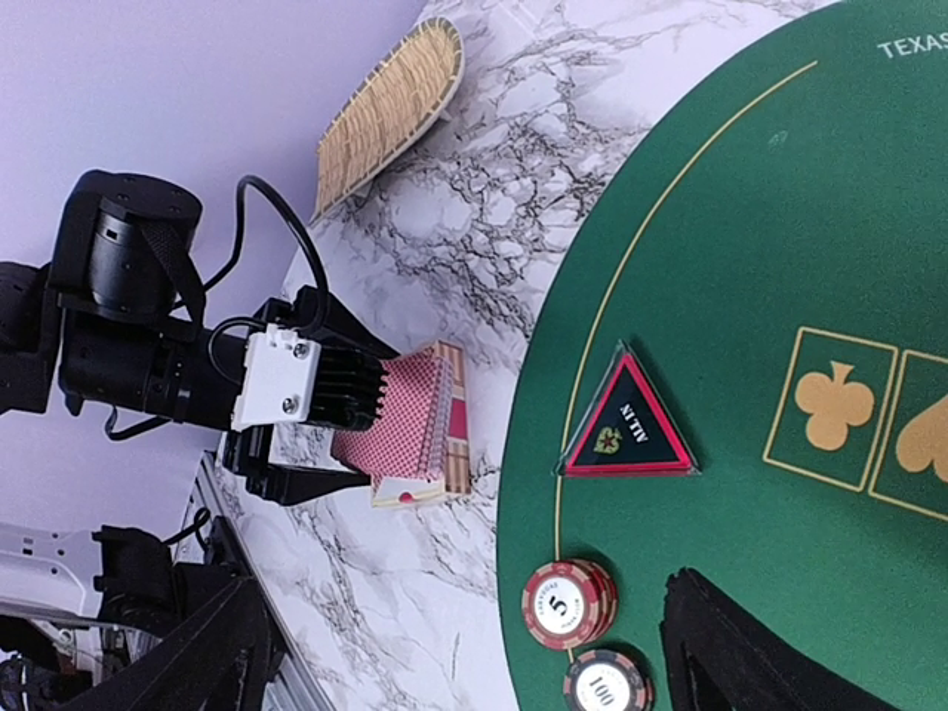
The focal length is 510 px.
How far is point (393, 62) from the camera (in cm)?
44.9
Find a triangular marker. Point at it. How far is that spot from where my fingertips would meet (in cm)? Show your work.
Where the fingertips would meet: at (467, 610), depth ≈ 9.4 cm
Triangular marker: at (627, 436), depth ≈ 21.3 cm
Ahead = object depth − fingertip depth = 21.3 − 9.4 = 11.9 cm
Right of the fingertips ≈ 7.1 cm
Down from the fingertips ≈ -1.5 cm
Straight-line distance = √(ahead² + right² + down²) = √(11.9² + 7.1² + (-1.5)²) = 13.9 cm
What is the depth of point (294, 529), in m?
0.391
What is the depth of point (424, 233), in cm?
37.3
